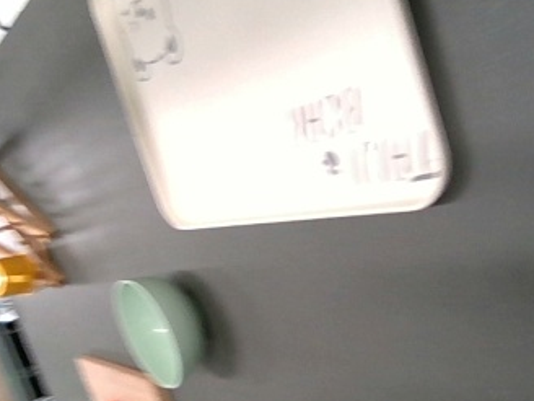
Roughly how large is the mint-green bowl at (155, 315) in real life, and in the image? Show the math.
Actual size ≈ 11.3 cm
Edge pixels: (138, 280), (184, 373)
Size in pixels = sqrt((184 - 138)^2 + (373 - 280)^2) = 104 px
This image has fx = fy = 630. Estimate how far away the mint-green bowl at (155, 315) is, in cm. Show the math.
Depth = focal length * actual size / size in pixels = 630 * 11.3 / 104 = 68.5 cm
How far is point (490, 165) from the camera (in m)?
0.353
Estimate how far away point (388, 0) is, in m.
0.366
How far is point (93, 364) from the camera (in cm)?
108.7
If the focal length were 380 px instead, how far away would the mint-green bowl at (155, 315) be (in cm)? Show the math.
Depth = focal length * actual size / size in pixels = 380 * 11.3 / 104 = 41.3 cm
